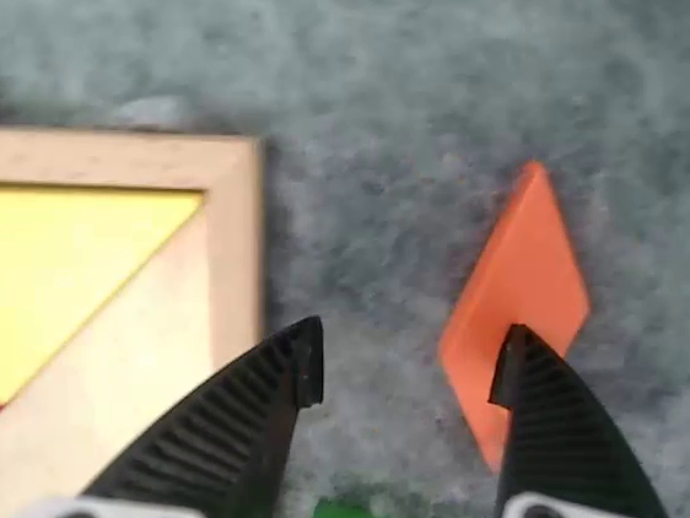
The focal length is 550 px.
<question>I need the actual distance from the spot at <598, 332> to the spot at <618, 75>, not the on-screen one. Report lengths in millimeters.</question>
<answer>56</answer>
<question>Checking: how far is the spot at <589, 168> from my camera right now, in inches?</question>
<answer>4.5</answer>
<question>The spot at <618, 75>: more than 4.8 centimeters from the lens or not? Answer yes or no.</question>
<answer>Yes.</answer>
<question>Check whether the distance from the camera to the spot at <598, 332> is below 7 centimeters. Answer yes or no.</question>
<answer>No.</answer>
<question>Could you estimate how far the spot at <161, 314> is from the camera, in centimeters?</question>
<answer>12.7</answer>
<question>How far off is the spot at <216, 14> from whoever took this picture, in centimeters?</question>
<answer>10.9</answer>
